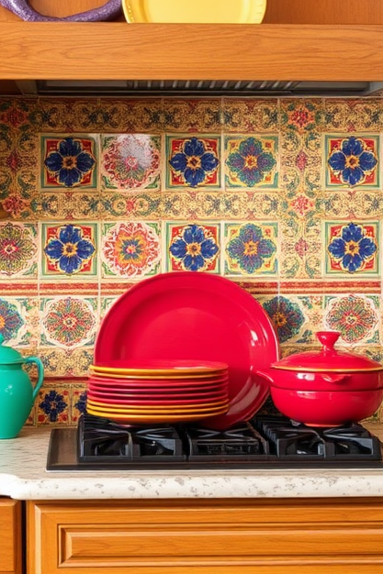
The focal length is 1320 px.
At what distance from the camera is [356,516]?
8.84ft

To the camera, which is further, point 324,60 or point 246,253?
point 246,253

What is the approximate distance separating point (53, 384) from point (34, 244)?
0.36m

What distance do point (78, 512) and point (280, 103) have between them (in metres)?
1.23

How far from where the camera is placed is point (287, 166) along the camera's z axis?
3.33 meters

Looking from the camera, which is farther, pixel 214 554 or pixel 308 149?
pixel 308 149

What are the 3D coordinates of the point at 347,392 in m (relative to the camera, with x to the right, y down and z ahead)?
(0.34, 0.23, 2.88)

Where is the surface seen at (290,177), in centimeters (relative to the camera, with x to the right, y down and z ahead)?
(25, -28, 333)

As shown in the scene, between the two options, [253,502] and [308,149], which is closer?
[253,502]

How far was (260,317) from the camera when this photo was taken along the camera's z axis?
129 inches

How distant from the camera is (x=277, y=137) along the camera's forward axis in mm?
3329

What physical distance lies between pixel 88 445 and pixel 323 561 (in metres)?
0.55

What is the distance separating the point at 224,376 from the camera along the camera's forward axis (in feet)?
9.79

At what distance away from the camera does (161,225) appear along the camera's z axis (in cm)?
331

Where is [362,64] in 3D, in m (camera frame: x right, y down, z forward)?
(0.36, -0.47, 2.79)

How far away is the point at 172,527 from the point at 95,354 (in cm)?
66

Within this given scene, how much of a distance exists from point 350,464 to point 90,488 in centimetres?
54

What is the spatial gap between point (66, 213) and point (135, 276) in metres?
0.23

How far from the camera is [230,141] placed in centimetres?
332

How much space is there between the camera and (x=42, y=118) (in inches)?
129

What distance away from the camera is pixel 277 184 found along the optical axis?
3.33m
